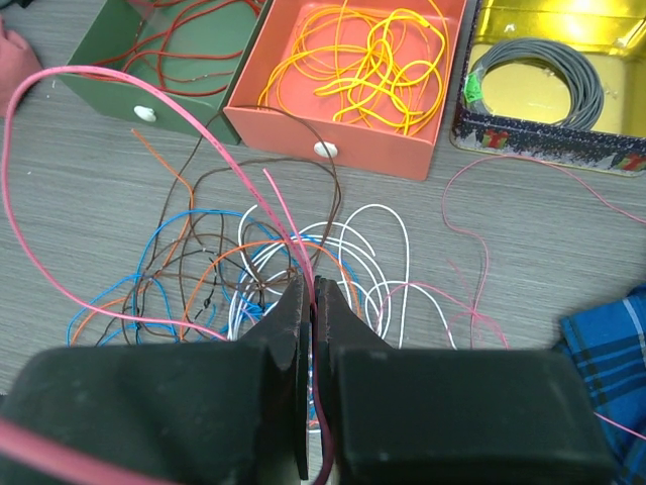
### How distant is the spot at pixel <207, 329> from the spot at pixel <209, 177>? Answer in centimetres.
approximately 15 cm

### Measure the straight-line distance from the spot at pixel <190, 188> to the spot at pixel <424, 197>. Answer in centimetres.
approximately 23 cm

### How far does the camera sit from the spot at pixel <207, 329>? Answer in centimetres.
approximately 34 cm

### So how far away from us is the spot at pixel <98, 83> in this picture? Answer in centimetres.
approximately 38 cm

